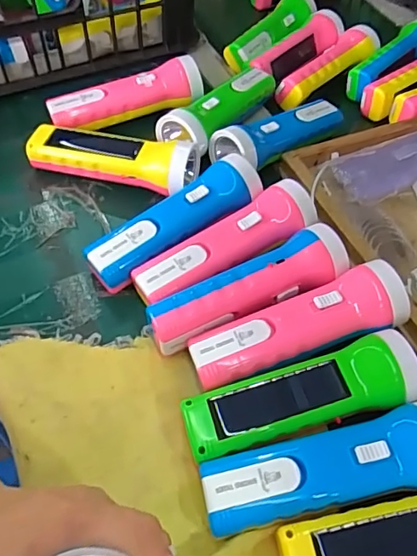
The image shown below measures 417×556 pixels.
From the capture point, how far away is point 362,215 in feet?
1.51

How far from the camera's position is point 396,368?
0.35 m

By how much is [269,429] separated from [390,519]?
8.5cm

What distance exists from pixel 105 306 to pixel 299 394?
0.17 meters

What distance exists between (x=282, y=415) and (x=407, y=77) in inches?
17.19

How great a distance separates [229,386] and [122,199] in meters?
0.23

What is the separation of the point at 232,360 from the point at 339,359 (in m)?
0.07

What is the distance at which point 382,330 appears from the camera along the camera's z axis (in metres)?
0.36

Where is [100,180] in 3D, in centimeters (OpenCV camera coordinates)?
(-10.4, -9.5, 48.1)

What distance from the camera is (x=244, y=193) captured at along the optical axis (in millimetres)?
436

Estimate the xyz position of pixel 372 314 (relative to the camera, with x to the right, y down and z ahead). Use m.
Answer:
(0.121, 0.027, 0.366)

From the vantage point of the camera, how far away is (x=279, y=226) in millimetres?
412

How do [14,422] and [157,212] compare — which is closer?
[14,422]

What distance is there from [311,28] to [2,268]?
1.529 ft

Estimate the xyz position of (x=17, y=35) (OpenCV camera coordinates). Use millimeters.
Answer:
(-204, -259, 522)

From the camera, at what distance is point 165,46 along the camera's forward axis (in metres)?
0.61

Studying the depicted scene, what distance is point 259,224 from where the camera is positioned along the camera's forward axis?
16.28 inches

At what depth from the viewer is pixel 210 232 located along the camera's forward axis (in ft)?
1.36

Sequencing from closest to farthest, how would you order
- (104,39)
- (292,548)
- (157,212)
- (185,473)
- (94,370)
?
(292,548), (185,473), (94,370), (157,212), (104,39)

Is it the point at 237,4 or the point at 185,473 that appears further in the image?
the point at 237,4

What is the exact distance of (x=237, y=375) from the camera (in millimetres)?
351

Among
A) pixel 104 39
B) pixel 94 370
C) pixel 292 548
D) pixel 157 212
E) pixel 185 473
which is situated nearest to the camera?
pixel 292 548

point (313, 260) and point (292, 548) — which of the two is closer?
point (292, 548)
